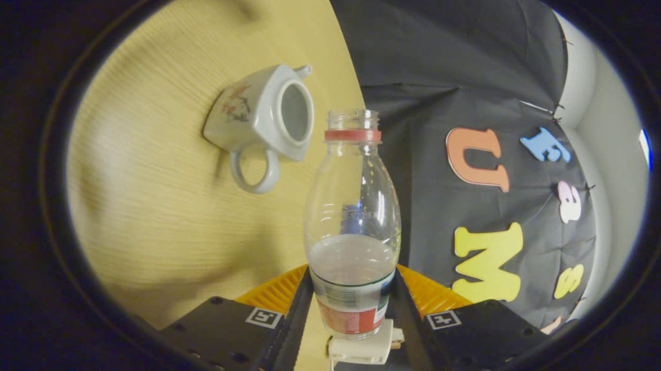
<question>Which one is more in the foreground, point (385, 83) or point (220, 262)?
a: point (385, 83)
b: point (220, 262)</question>
<answer>b</answer>
<question>Looking at this photo, what's the depth of point (496, 241)?
a: 50.0 centimeters
b: 72.1 centimeters</question>
<answer>a</answer>
<question>From where the camera is, is point (515, 216) the more distant one compared to point (345, 125)?
a: Yes
b: No</question>
<answer>a</answer>
<question>camera to point (474, 270) distance pls
a: 27.5 centimeters
b: 84.0 centimeters
c: 48.0 centimeters
d: 146.9 centimeters</question>
<answer>c</answer>
<question>Where along the depth axis is point (491, 220), counting from the camera?
a: 28.9 centimeters
b: 54.0 centimeters</question>
<answer>b</answer>
